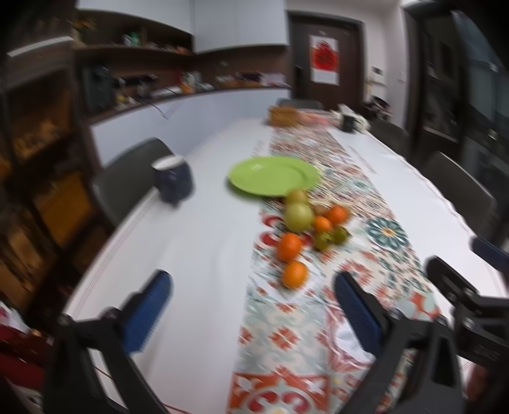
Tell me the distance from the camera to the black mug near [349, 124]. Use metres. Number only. 0.906
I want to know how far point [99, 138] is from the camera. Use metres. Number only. 0.683
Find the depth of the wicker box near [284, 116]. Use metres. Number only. 0.972
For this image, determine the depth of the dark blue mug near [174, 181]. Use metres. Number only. 0.375
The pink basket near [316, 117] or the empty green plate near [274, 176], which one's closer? empty green plate
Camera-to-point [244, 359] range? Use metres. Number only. 0.170
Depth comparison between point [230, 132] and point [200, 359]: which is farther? point [230, 132]
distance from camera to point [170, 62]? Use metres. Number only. 1.594
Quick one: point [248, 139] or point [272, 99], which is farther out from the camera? point [272, 99]
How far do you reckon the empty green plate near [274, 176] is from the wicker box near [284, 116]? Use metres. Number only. 0.672
